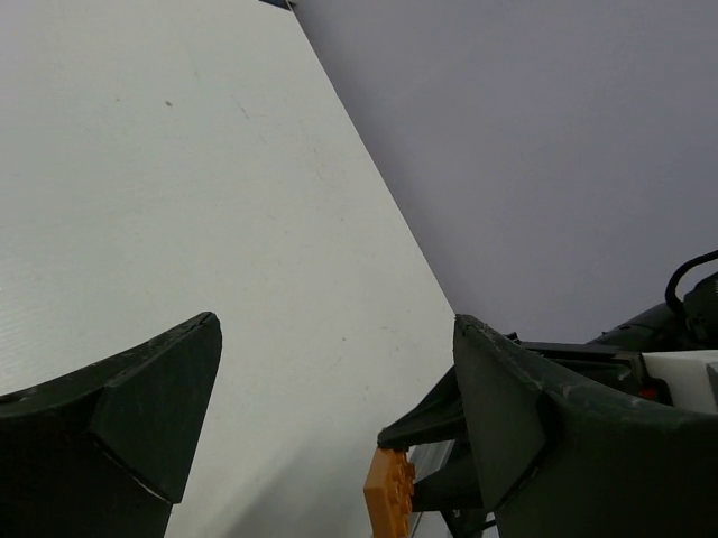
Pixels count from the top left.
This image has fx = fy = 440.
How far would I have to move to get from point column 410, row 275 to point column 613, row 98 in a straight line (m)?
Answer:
0.403 m.
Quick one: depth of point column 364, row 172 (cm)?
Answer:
73.5 cm.
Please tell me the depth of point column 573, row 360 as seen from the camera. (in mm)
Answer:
203 mm.
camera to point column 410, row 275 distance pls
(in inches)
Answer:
28.5 in.
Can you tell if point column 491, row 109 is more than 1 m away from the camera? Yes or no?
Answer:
No.
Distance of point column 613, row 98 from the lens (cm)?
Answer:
65.0 cm.
